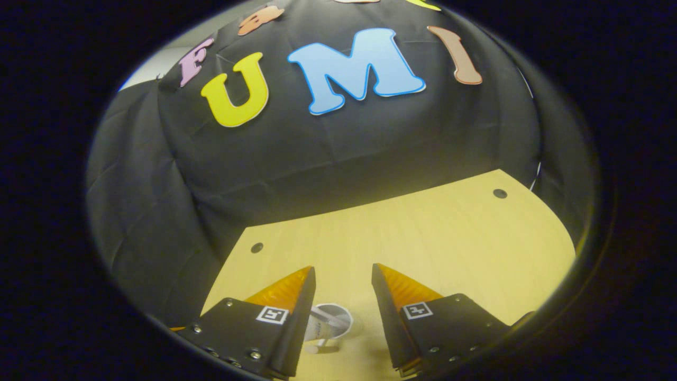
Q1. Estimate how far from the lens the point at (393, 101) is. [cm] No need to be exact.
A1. The point at (393, 101) sits about 40 centimeters away.

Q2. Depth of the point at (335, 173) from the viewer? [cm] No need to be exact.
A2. 60 centimeters or so.

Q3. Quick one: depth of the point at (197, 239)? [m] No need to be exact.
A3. It's 0.80 meters away.

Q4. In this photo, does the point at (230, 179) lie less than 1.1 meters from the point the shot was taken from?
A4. yep

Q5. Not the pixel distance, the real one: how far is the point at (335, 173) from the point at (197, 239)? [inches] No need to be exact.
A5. ~37 inches

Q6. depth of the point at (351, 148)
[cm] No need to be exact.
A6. Roughly 53 centimeters.

